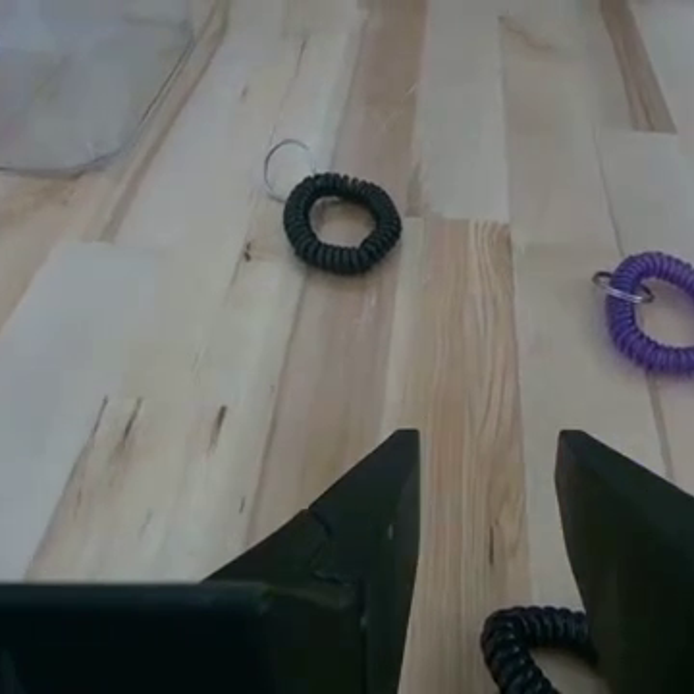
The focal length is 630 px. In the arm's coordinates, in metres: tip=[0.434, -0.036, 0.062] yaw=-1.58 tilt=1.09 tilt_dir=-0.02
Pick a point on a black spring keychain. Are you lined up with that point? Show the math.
Black spring keychain: at (540, 646)
Going straight down, the gripper lands at: (472, 608)
Gap right in the picture ≈ 0.016 m
Gap up in the picture ≈ -0.011 m
Picture right, in the arm's axes = (cos(yaw), sin(yaw)) = (cos(-1.58), sin(-1.58)) = (-0.009, -1.000)
Picture up, in the arm's axes = (-sin(yaw), cos(yaw)) = (1.000, -0.009)
Move = gap right * picture right + gap up * picture up = 0.016 * (-0.009, -1.000) + (-0.011) * (1.000, -0.009) = (-0.011, -0.016) m
Goal = tip + move = (0.434, -0.036) + (-0.011, -0.016) = (0.423, -0.052) m
Distance to move = sqrt((-0.011)^2 + (-0.016)^2) = 0.019 m
Lined up (within 0.02 m)? 0.019 < 0.02, so yes
